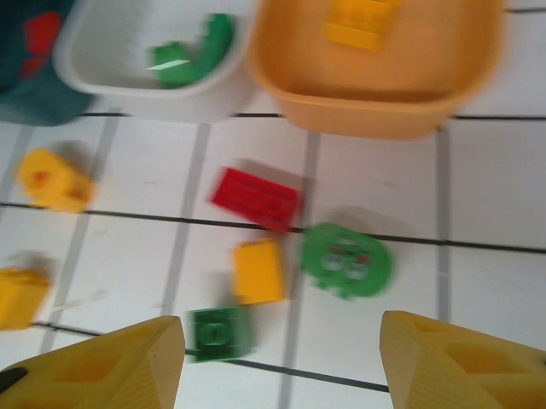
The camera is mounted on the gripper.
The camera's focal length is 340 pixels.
If a plate must go to the right of both the green brick at pixel 223,334 and the green oval face lego at pixel 347,260 in the image, which one must it go beside, the green oval face lego at pixel 347,260 or the green brick at pixel 223,334?
A. the green oval face lego B. the green brick
A. the green oval face lego

Going sideways from the left border of the picture to the green oval face lego at pixel 347,260, would the path cross the green brick at pixel 223,334's horizontal position?
A. no B. yes
B. yes

After a quarter turn clockwise of the image, which of the green brick at pixel 223,334 or the green oval face lego at pixel 347,260 lies closer to the right edge?
A. the green oval face lego B. the green brick
A. the green oval face lego

Is the claim 'the orange tub at pixel 393,93 is not on the right side of the photo' correct?
A. yes B. no
B. no

